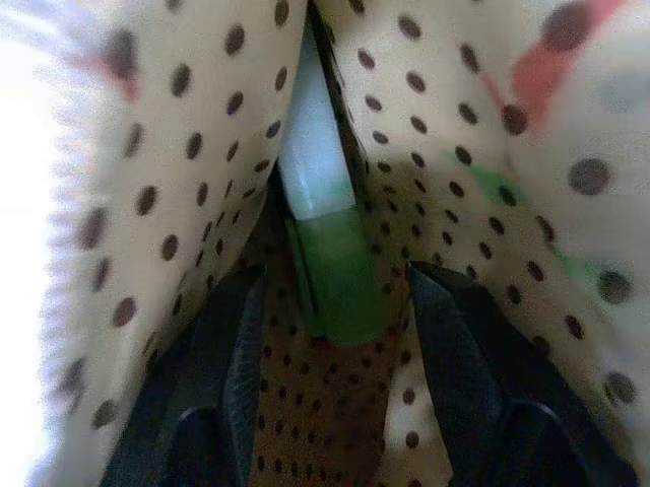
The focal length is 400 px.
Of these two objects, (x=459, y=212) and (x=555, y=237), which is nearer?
(x=555, y=237)

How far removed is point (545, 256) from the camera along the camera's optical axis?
7.0 centimetres

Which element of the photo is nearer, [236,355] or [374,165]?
[236,355]

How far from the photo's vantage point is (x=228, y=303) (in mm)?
74

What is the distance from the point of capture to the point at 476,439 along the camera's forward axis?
67 millimetres

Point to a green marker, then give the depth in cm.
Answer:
[330, 259], 11.9 cm

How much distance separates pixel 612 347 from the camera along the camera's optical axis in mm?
63

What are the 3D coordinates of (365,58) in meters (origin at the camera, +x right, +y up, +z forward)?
(0.010, 0.042, 0.089)

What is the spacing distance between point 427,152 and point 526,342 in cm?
4.7

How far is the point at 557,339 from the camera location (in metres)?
0.071

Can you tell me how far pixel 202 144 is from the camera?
6.4cm

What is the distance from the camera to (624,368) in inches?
2.43

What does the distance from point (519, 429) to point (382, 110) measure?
73 millimetres

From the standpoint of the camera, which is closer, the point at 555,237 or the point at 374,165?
the point at 555,237

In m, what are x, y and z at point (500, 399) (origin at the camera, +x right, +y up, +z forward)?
(0.027, -0.024, 0.060)

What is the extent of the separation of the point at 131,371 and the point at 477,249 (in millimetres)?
78

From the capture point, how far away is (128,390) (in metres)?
0.062
